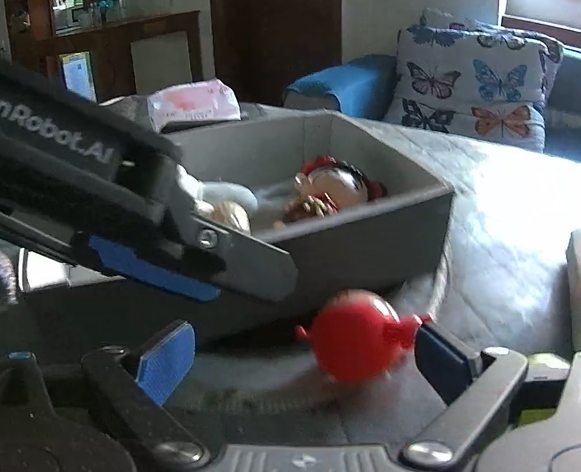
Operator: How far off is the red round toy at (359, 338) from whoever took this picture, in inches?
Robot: 8.0 inches
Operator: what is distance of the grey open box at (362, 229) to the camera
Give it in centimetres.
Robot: 25.8 centimetres
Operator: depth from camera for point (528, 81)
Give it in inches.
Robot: 52.1 inches
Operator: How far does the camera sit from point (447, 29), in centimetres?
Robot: 151.9 centimetres
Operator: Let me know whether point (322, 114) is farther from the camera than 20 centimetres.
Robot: yes
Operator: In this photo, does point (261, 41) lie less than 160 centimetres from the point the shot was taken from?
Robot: no
